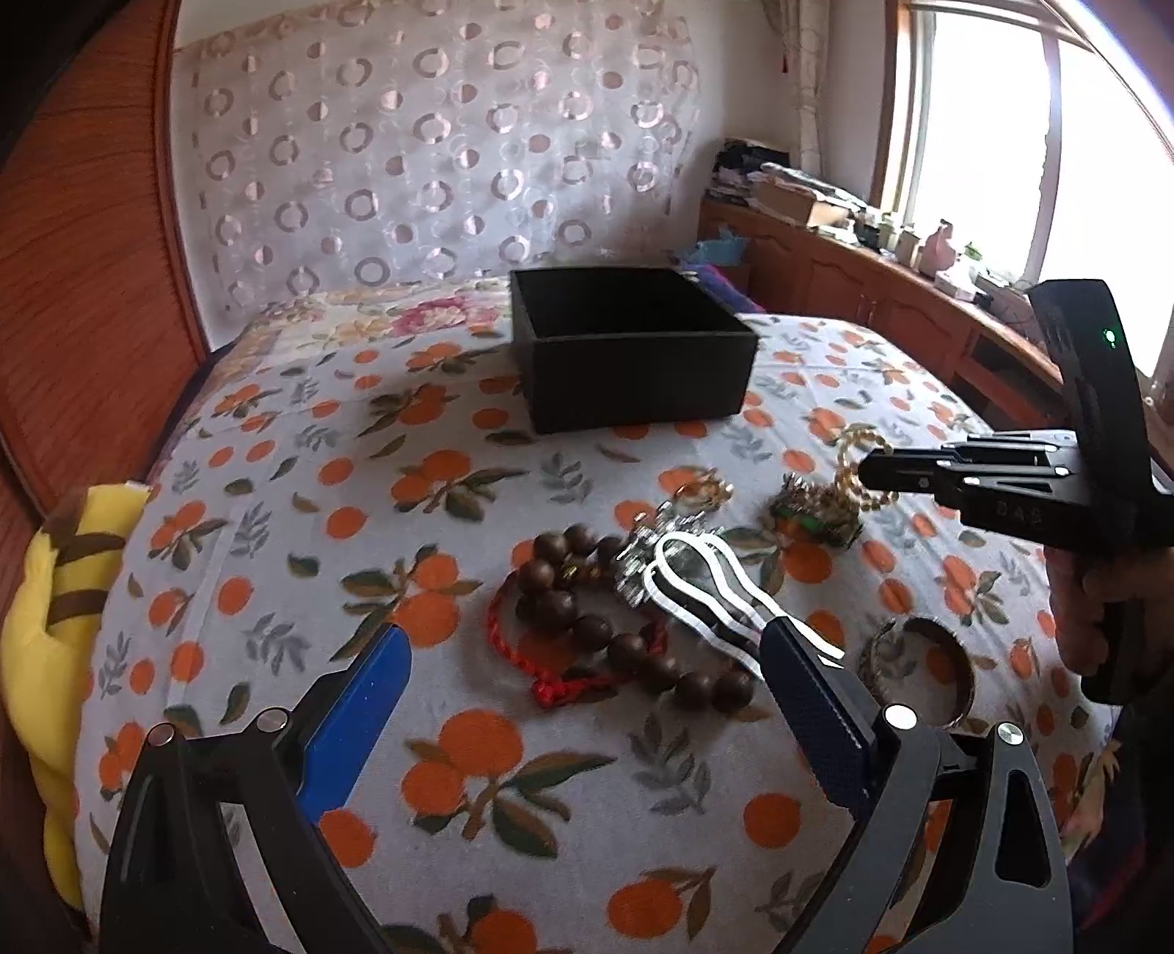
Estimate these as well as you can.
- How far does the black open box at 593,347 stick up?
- 2.2 in
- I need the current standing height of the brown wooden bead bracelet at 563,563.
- 0.6 in
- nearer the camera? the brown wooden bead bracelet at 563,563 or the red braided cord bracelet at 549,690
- the red braided cord bracelet
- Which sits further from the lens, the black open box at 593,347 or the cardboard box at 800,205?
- the cardboard box
